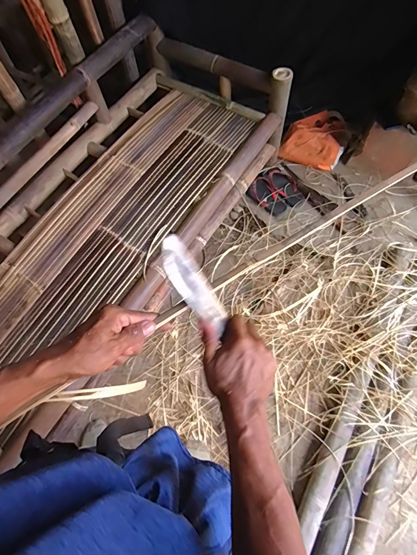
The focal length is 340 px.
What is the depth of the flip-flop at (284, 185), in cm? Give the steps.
Edges: (270, 169), (300, 203)
True size ≈ 21.1 cm
Size in pixels = sqrt((300 - 270)^2 + (203 - 169)^2) = 45 px
Depth = focal length * true size / size in pixels = 340 * 21.1 / 45 = 159.4 cm
